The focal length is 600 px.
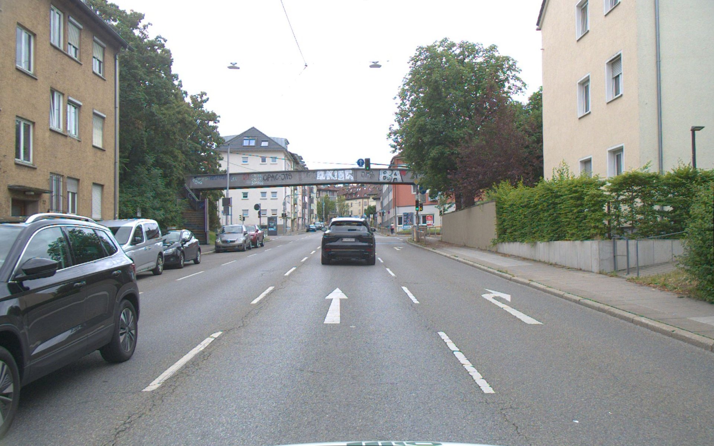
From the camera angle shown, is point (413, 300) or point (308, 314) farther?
point (413, 300)

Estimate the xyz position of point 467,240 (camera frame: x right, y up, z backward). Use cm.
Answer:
(591, -114, -3397)

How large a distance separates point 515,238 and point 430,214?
170 ft

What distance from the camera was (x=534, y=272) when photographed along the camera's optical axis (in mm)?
16862

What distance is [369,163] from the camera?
4799cm

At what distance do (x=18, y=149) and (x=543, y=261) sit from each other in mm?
17696

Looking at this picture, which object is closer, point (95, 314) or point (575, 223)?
point (95, 314)

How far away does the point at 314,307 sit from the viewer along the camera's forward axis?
36.2ft

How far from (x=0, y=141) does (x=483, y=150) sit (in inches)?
891

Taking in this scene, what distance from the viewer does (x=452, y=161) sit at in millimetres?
37276

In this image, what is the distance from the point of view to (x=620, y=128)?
64.9ft

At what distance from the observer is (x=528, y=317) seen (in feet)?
32.2

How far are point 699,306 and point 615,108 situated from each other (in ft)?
38.4

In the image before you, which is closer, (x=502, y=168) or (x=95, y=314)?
(x=95, y=314)

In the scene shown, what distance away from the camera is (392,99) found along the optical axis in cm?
4456

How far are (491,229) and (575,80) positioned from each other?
7540mm

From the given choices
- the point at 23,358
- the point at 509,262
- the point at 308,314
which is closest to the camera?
the point at 23,358

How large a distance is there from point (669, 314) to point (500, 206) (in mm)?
17306

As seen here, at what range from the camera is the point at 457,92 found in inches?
1356

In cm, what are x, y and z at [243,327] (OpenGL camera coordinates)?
(-176, -153, -887)

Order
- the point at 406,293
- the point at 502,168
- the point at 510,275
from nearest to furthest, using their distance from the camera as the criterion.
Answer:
the point at 406,293, the point at 510,275, the point at 502,168

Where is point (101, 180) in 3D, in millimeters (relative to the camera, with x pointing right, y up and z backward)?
(-10917, 1532, -25054)

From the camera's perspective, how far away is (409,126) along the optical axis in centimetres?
3876
